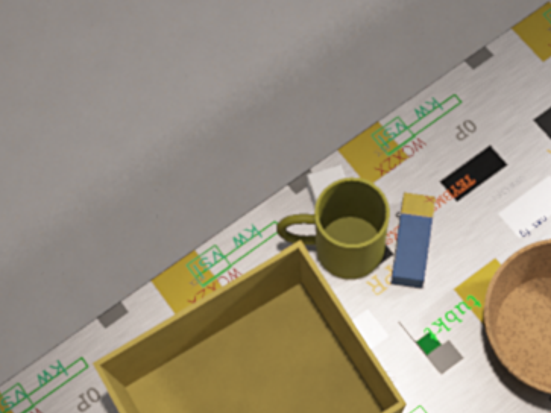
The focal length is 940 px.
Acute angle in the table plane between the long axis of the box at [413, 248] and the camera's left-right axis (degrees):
80 degrees
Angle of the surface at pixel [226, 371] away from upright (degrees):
90 degrees
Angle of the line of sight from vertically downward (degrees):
22 degrees
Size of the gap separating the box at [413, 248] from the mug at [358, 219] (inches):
0.4 inches
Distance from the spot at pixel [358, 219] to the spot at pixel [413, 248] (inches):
2.7 inches
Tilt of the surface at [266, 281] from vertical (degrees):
0 degrees
